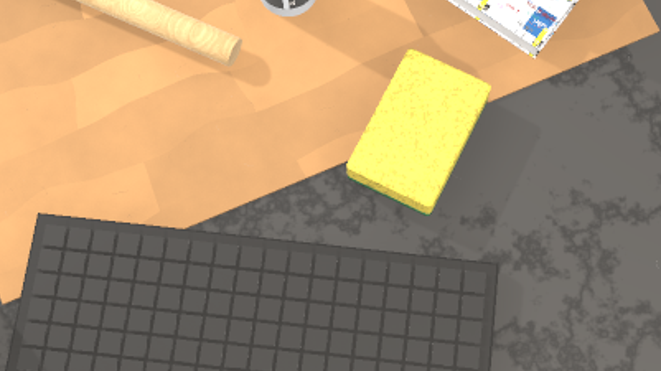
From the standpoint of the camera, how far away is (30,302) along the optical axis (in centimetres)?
95.4

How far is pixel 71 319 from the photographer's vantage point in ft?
3.113

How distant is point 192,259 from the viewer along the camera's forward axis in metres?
0.960

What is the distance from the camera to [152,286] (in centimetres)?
95.5

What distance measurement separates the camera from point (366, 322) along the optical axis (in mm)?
942

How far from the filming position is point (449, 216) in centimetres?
98.4

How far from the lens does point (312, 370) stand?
933 millimetres
